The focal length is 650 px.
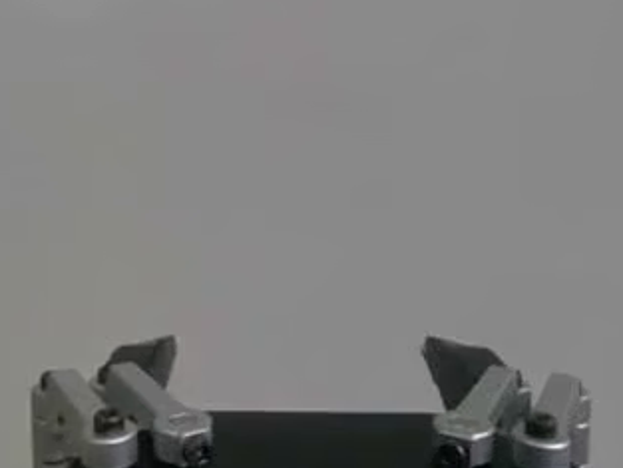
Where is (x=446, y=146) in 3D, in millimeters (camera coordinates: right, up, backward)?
(80, 53, -393)

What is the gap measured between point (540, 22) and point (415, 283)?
0.551 feet

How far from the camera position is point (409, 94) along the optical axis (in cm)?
39.3

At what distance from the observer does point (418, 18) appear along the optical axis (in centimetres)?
38.8

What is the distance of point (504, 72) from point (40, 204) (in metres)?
0.36

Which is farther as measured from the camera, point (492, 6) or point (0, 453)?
point (0, 453)

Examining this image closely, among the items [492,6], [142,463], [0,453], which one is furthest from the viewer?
[0,453]

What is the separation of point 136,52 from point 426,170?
0.741ft

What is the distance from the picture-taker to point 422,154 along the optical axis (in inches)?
15.45

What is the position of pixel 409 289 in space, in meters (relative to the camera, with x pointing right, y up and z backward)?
(0.058, -0.033, -0.397)

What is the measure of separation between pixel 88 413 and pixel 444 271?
0.28 m

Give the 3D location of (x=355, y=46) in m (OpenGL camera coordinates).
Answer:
(0.027, 0.116, -0.402)

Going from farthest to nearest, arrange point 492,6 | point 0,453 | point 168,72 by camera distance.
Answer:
point 0,453 → point 168,72 → point 492,6

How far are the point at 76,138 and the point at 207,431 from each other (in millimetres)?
389

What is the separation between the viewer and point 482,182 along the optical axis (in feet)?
1.28

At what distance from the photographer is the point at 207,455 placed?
14.7 cm

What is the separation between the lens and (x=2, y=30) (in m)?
0.51

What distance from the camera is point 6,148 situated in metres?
0.52

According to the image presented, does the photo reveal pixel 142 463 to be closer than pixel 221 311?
Yes

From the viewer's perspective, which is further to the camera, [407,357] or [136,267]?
[136,267]

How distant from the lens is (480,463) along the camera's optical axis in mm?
154

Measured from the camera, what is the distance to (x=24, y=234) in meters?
0.52

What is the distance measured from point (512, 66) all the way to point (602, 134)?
2.47 inches
